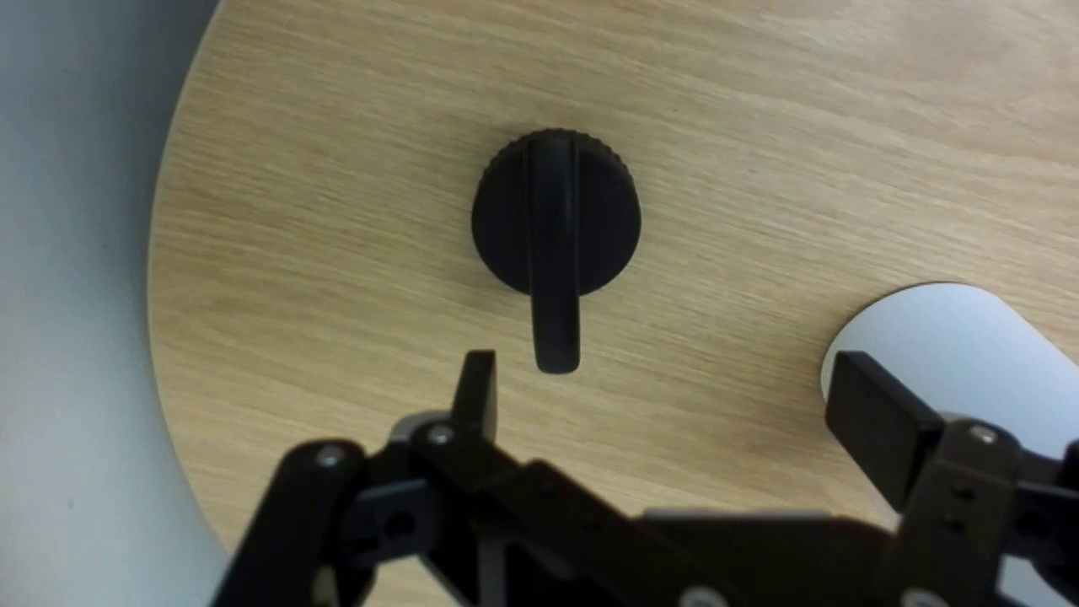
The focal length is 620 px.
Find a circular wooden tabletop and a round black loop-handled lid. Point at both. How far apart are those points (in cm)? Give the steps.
Circular wooden tabletop: at (338, 151), depth ≈ 25.5 cm
Round black loop-handled lid: at (556, 228), depth ≈ 21.3 cm
Difference in the image plane ≈ 9.7 cm
Depth difference = 25.5 - 21.3 = 4.2 cm
Distance = sqrt(difference in the image plane^2 + depth difference^2) = sqrt(9.7^2 + 4.2^2) = 10.6 cm
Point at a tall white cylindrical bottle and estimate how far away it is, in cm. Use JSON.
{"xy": [952, 341], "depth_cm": 24.9}
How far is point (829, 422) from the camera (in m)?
0.162
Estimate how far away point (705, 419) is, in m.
0.327
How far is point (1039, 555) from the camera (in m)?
0.114
